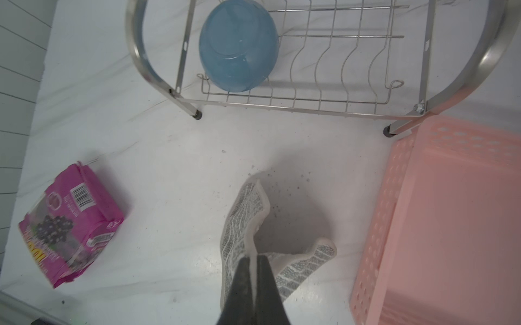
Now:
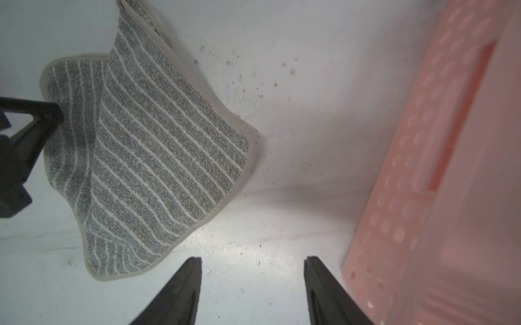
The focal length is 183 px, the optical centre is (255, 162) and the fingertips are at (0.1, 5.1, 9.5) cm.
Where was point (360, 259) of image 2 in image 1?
[358, 297]
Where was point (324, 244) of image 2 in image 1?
[337, 287]
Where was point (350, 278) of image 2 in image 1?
[353, 309]
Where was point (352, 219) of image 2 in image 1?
[353, 270]
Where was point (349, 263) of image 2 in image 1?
[353, 299]
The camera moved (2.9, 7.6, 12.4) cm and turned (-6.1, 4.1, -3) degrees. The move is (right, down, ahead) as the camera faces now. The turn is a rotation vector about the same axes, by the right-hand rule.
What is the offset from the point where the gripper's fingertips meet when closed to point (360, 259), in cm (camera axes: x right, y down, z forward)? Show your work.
In image 1: (358, 297)
Lens distortion: small
Without the rotation = (358, 297) rotated by (6.1, -4.1, 3) degrees = (329, 269)
Shift in x = 329 - 360 = -31 px
Pixels from centre = 329 - 255 = 74 px
Depth = (focal length × move right - pixels from centre × move ahead) / shift = (183 × 2.9 - 74 × 12.4) / (-31) = (530.7 - 917.6) / (-31) = -386.9 / (-31) = 12.5 cm
Right of the camera ≈ 7.2 cm
Down from the camera ≈ 6.2 cm
Offset = (right, down, depth) - fingertips = (7.2, 6.2, 12.5) - (0.1, 5.1, 9.5) = (7.1, 1.1, 3.0) cm
Between the fingers? no
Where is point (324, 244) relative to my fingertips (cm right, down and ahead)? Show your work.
In image 1: (337, 287)
Lens distortion: small, but non-square pixels can throw off triangulation
Depth by eye ≈ 16.5 cm
Right of the camera ≈ 6.3 cm
Down from the camera ≈ 6.9 cm
Offset = (right, down, depth) - fingertips = (6.3, 6.9, 16.5) - (0.1, 5.1, 9.5) = (6.2, 1.8, 7.0) cm
Between the fingers? no
